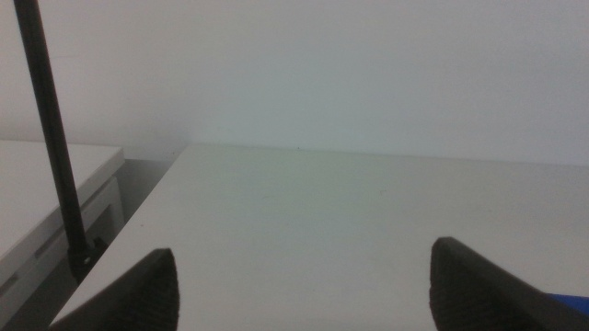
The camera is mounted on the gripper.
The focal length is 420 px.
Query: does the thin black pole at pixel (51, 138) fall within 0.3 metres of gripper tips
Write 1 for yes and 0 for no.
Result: 0
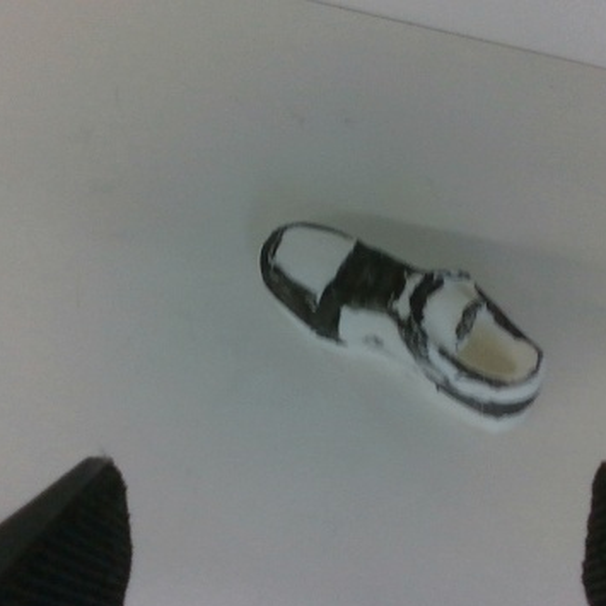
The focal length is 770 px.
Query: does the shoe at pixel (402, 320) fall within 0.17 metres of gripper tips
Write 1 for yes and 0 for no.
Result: 0
